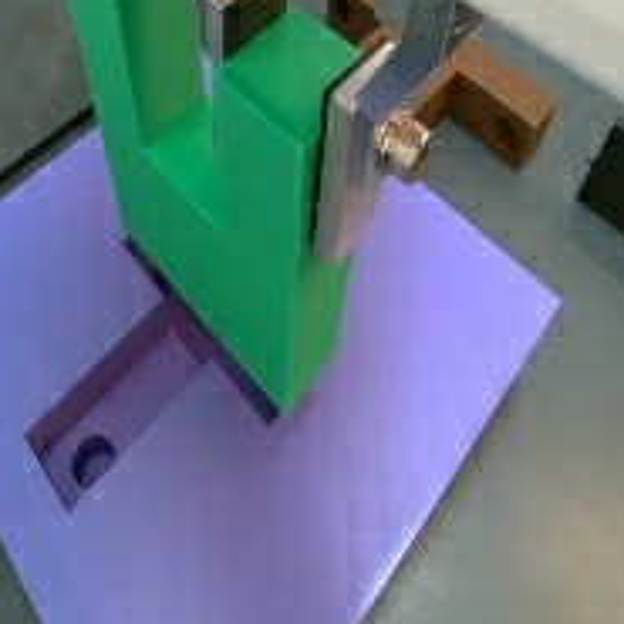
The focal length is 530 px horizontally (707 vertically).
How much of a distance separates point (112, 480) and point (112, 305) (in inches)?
2.53

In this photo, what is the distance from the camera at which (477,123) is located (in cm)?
37.8

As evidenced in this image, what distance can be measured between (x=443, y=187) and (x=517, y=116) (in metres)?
0.057

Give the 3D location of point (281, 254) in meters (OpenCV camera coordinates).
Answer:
(-0.009, -0.012, 0.145)

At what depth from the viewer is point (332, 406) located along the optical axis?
227 mm

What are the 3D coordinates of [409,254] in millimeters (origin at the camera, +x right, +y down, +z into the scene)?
(47, -21, 264)

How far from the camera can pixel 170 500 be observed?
204 mm

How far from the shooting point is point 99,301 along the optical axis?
0.239 metres

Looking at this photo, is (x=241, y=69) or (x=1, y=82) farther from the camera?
(x=1, y=82)

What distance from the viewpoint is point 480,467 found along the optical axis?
0.278m

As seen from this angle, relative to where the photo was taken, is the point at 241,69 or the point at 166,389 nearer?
the point at 241,69

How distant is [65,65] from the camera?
34.9 cm

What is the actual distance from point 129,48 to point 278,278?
0.071 m

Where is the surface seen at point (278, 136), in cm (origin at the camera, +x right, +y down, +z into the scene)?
(-0.8, -3.0, 12.1)

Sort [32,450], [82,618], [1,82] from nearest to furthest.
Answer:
[82,618] < [32,450] < [1,82]

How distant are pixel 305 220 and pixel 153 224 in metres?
0.092

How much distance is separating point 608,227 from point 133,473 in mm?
312

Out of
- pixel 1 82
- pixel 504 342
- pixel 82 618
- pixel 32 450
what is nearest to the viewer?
pixel 82 618

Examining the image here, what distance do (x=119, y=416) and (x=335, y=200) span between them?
0.519 feet

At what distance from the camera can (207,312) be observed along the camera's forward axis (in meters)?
0.204

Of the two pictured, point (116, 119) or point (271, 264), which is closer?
point (271, 264)

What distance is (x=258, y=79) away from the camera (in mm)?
127

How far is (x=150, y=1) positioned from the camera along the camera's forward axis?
155 mm
